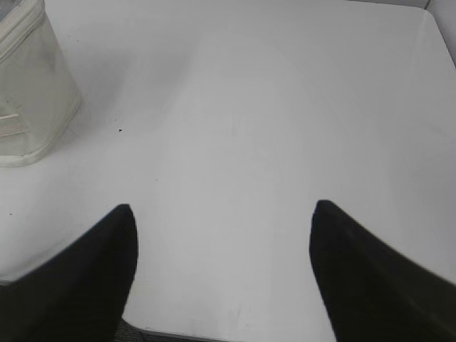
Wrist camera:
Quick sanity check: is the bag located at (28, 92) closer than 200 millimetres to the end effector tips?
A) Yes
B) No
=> B)
